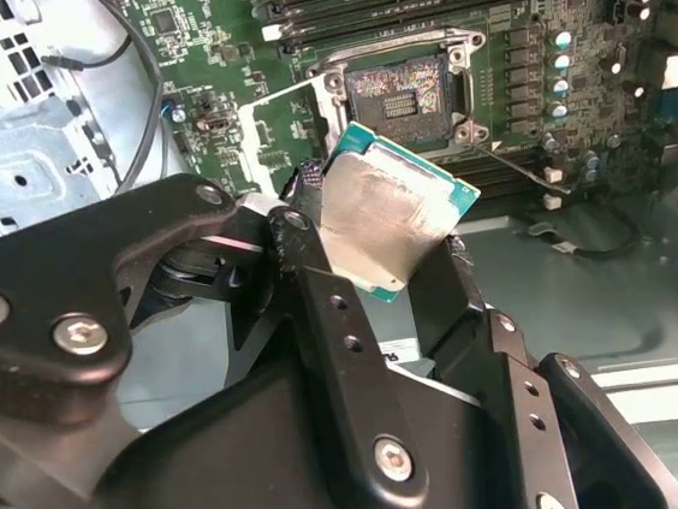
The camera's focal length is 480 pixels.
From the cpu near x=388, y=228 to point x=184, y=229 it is 0.07 m.
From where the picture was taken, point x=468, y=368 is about 0.11 m away.
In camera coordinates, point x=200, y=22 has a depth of 0.26 m.
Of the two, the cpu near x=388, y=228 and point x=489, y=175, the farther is point x=489, y=175.
